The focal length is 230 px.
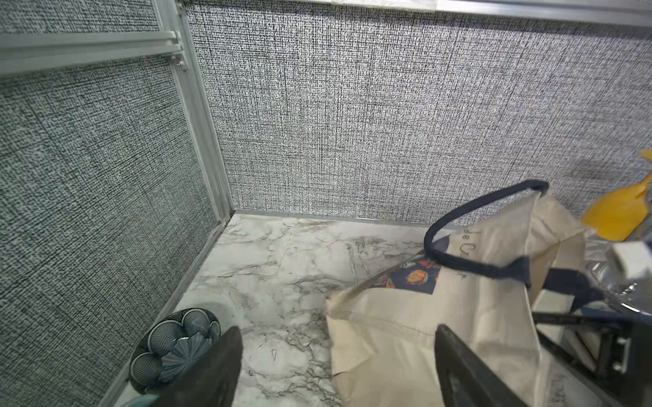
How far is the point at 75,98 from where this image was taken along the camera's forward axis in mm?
305

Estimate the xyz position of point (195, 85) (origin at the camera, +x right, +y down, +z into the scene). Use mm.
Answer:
(-303, -250, 497)

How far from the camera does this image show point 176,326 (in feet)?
1.199

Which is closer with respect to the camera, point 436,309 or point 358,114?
point 436,309

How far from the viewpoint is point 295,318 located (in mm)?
431

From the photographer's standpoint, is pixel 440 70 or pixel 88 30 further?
pixel 440 70

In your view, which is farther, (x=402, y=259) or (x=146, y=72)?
(x=402, y=259)

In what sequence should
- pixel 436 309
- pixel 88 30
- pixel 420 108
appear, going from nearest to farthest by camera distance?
pixel 436 309 → pixel 88 30 → pixel 420 108

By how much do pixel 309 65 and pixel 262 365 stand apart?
53.8 centimetres

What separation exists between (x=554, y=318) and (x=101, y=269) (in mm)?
602

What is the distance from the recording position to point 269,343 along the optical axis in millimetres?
394

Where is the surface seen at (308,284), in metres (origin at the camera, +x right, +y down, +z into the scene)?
(-0.053, 0.154, 0.488)

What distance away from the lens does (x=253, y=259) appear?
0.533 meters

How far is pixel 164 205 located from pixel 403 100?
560 mm

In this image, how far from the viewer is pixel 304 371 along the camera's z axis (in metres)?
0.365

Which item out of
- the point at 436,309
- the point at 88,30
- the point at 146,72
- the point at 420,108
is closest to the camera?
the point at 436,309

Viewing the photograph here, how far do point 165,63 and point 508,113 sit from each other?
73.3 centimetres

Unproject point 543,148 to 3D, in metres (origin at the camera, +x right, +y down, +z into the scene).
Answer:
(0.520, -0.138, 0.560)

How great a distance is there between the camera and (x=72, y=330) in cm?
32.1

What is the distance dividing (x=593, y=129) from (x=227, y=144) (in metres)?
0.883

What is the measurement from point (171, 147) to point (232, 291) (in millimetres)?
312

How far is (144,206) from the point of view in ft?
1.395

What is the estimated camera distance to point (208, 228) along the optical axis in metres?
0.623
